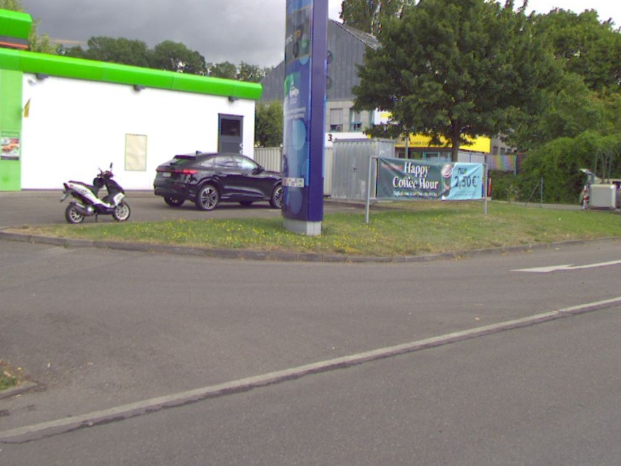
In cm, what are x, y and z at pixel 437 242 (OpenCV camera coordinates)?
(261, 18, 1496)

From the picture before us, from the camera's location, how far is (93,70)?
22.0 m

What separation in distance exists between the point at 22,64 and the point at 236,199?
767cm

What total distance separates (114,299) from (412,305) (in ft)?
12.0

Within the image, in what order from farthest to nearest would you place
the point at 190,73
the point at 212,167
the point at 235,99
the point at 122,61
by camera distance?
1. the point at 235,99
2. the point at 190,73
3. the point at 122,61
4. the point at 212,167

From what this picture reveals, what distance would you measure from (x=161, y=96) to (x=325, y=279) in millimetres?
15739

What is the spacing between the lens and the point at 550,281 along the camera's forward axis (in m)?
11.7

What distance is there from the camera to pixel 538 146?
46996 mm

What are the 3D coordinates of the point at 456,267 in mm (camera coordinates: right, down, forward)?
(2546, 567, 12784)

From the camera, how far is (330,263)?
12.0 meters

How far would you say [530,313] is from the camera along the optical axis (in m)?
8.82

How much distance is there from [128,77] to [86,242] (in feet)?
41.3

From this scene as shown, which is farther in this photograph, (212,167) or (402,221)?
(212,167)

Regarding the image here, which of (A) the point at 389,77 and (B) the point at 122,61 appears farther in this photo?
(A) the point at 389,77

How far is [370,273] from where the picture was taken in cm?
1118

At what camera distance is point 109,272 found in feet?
31.1

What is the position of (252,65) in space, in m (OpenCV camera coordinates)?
(-6.05, -16.54, 70.79)

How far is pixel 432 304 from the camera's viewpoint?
9.08 m

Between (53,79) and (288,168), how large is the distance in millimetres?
10366

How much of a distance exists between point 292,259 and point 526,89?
1556 centimetres

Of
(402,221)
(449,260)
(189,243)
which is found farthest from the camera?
(402,221)

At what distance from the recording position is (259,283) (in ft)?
31.7

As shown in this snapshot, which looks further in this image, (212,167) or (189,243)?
(212,167)
